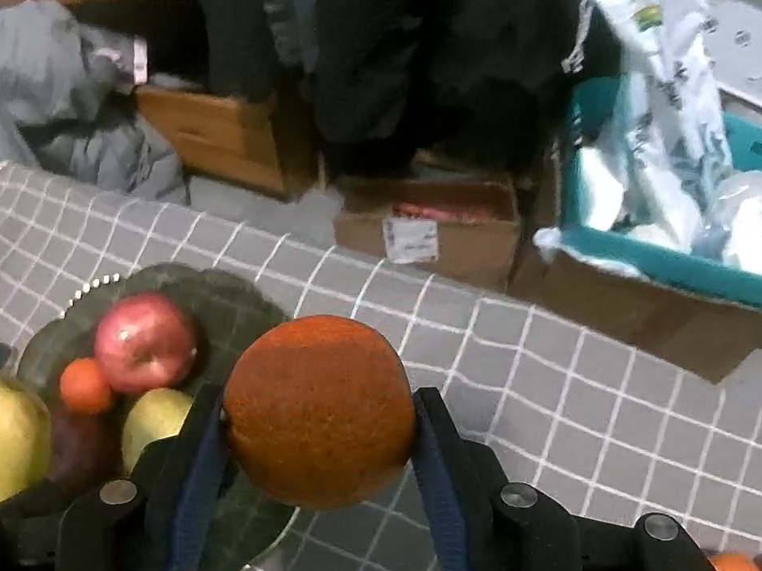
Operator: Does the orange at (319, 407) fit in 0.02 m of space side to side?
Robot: no
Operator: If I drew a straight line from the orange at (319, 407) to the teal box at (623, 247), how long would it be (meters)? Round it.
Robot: 0.41 m
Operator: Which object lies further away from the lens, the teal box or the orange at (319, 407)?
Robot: the teal box
